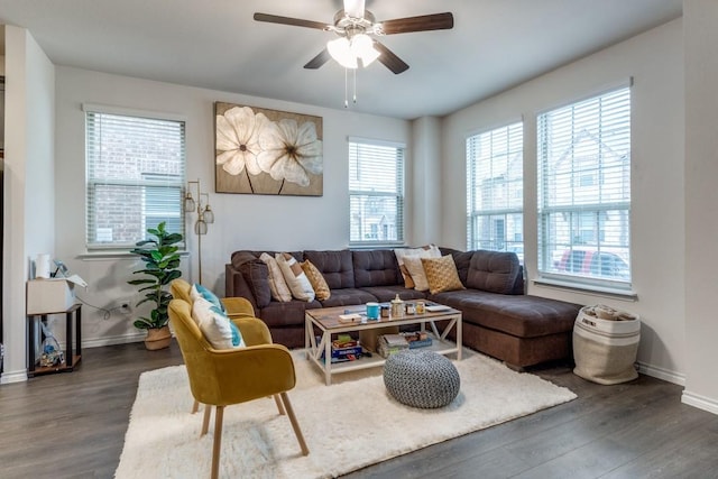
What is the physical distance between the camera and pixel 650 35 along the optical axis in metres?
2.89

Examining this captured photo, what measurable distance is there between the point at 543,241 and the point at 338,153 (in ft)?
8.81

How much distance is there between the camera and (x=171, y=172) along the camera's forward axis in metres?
3.97

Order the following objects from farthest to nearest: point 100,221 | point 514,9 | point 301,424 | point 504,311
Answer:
1. point 100,221
2. point 504,311
3. point 514,9
4. point 301,424

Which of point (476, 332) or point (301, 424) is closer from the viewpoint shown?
point (301, 424)

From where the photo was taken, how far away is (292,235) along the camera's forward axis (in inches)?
179

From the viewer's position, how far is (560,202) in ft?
12.0

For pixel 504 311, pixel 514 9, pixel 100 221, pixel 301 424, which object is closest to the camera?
pixel 301 424

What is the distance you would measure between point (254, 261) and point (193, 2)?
2054 millimetres

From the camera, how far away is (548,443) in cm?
198

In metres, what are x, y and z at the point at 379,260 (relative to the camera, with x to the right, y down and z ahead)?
(0.26, 0.27, 4.56)

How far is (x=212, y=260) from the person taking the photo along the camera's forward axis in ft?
13.6

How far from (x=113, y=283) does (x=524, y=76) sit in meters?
4.74

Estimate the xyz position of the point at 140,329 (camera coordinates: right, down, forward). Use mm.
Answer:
(-2255, 928, 3770)

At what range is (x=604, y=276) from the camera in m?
3.27

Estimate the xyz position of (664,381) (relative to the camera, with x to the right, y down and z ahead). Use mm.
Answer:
(2331, 1086, 2781)

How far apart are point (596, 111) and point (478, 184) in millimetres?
1579

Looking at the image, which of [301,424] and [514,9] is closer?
[301,424]

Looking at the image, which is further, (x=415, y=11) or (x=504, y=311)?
(x=504, y=311)

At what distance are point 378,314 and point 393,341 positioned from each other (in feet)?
0.90

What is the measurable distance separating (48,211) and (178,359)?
1.82 m

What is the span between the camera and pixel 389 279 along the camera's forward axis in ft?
14.8

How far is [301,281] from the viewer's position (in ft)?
11.8
